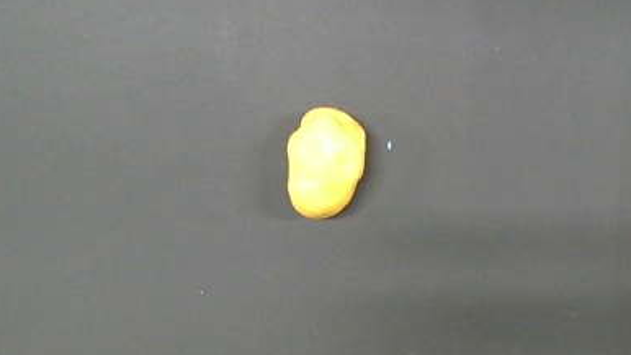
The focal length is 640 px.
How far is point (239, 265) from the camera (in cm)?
58.1
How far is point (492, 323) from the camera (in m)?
0.60
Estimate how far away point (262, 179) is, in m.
0.57
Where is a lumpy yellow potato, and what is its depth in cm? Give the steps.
Location: (327, 144)
Edges: (326, 108), (326, 218)
Apparent size = 218 − 108 = 110 px
True size ≈ 9.1 cm
Distance = focal length × true size ÷ apparent size = 640 × 9.1 ÷ 110 = 52.9 cm
